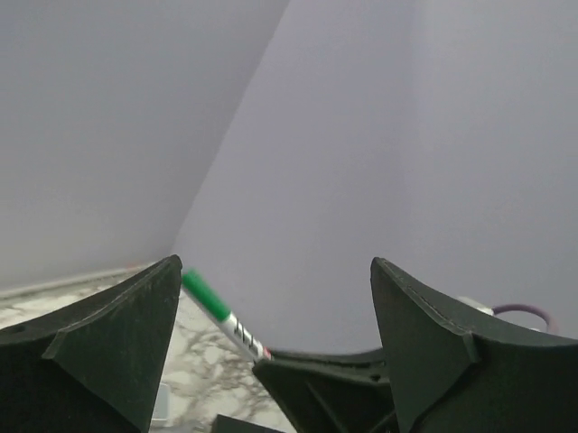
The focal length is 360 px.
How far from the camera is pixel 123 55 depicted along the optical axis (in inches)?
21.41

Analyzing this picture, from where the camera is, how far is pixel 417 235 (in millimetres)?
636

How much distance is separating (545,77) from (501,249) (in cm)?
26.6

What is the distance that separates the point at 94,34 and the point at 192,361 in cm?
60.5

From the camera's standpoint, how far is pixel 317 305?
0.759 meters

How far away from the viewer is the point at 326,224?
73.2 cm

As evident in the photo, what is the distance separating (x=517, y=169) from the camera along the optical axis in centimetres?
54.5

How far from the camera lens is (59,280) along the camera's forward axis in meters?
0.725

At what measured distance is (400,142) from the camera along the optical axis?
0.636m

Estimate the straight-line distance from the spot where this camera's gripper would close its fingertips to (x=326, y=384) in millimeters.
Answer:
127

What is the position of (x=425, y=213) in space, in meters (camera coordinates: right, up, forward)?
(0.237, 0.013, 0.624)

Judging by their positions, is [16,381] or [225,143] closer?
[16,381]

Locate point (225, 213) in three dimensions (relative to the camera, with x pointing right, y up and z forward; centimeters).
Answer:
(-16.4, 1.9, 87.4)

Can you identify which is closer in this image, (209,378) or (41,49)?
(41,49)

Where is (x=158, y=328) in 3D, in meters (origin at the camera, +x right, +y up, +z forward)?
(-0.046, -0.037, 0.121)

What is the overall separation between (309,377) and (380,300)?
124mm

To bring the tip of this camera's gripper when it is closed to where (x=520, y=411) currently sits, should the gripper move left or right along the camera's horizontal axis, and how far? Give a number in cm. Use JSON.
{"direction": "right", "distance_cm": 4.4}

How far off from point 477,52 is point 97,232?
0.783 metres

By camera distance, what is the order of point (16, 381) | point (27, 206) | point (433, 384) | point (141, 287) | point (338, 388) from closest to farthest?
point (16, 381) < point (433, 384) < point (141, 287) < point (338, 388) < point (27, 206)

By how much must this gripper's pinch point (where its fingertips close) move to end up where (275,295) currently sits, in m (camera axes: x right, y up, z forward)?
(-0.030, -0.152, 0.665)

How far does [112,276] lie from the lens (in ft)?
2.684

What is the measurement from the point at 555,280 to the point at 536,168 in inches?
6.86

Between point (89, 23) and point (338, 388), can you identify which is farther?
point (89, 23)

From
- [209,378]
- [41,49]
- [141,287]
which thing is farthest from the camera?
[209,378]

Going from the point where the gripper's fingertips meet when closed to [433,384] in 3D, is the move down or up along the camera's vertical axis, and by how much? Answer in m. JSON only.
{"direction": "down", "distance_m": 0.021}

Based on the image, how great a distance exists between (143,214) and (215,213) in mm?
170

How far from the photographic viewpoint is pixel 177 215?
906 mm
